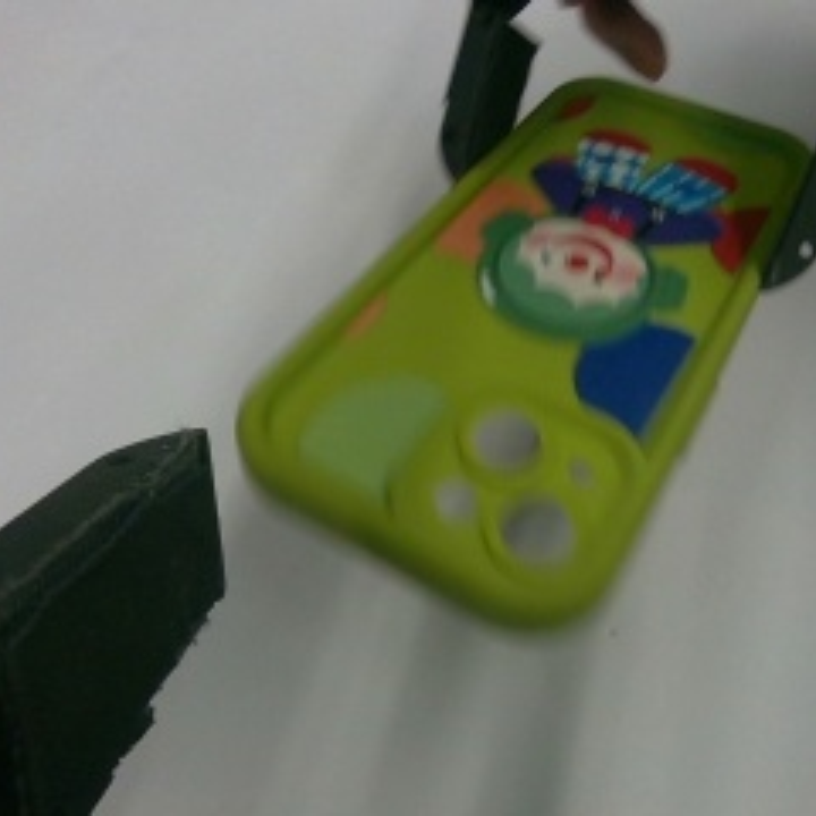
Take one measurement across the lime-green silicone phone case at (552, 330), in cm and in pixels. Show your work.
Actual size ≈ 7.5 cm
Edges: (396, 247), (702, 410)
Size in pixels = √((702 − 396)² + (410 − 247)²) = 347 px
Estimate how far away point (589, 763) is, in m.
0.182
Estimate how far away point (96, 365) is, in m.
0.246
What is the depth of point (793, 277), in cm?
16.2
